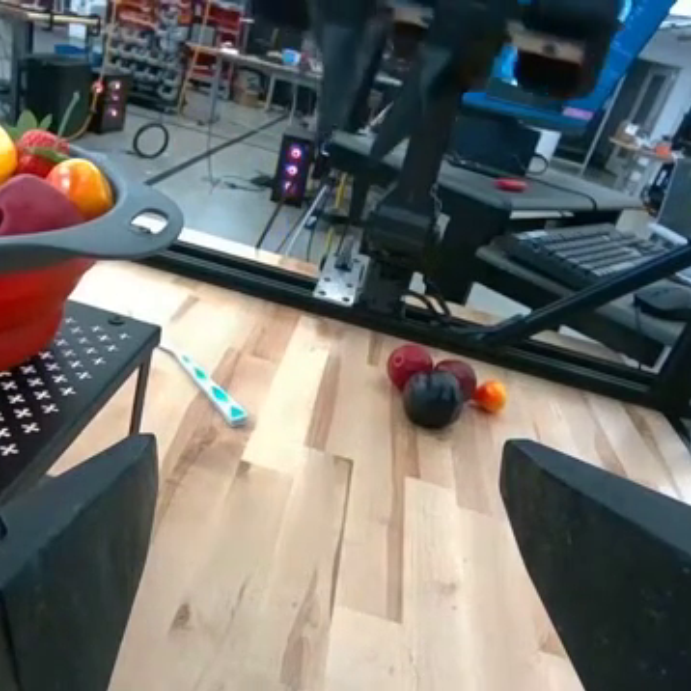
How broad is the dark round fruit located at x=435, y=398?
0.045 m
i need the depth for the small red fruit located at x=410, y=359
0.521 m
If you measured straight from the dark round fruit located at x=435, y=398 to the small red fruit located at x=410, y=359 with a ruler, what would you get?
0.056 m
